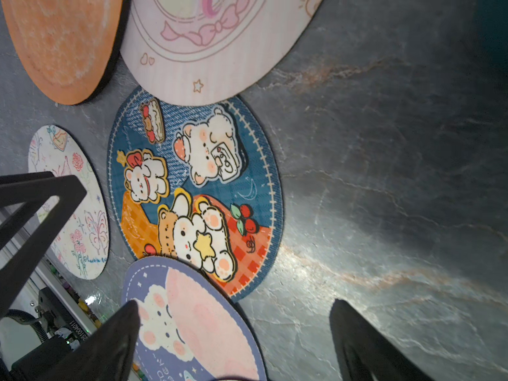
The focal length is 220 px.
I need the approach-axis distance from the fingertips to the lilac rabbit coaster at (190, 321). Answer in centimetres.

Still 6.8 centimetres.

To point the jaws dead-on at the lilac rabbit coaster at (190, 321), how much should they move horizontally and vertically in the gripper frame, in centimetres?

Aligning the claw with the lilac rabbit coaster at (190, 321) in the gripper's frame takes 4.0 centimetres left and 10.3 centimetres down.

